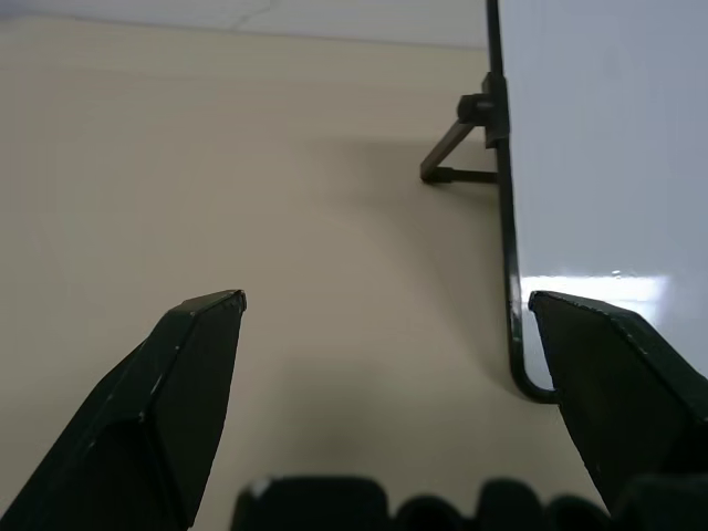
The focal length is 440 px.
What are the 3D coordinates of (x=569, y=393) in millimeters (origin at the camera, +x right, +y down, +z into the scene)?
(43, 25, 86)

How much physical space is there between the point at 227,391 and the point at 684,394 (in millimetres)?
79

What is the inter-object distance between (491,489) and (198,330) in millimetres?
52

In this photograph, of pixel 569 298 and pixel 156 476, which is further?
pixel 569 298

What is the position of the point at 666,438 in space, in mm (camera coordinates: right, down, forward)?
(45, 24, 62)

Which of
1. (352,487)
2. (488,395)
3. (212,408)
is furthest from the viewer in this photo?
(488,395)

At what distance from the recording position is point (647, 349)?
68mm

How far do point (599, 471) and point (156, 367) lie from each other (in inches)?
3.01

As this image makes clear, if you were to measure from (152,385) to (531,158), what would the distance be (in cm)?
17.6

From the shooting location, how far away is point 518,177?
185 millimetres

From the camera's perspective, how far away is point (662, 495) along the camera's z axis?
0.168ft

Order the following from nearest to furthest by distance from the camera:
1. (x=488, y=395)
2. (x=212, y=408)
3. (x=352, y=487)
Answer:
(x=352, y=487) → (x=212, y=408) → (x=488, y=395)

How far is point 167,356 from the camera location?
0.066 meters

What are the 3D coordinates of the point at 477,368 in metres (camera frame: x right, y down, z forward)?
(0.052, 0.042, 0.182)

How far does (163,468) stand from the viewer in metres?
0.062

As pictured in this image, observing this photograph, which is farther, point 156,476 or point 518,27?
point 518,27

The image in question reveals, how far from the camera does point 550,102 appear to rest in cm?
19.2

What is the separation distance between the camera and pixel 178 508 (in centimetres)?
6.7

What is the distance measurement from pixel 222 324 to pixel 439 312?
0.439 ft

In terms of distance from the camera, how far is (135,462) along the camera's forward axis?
61 millimetres

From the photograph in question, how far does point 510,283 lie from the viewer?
17.6cm

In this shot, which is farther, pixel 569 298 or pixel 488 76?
pixel 488 76
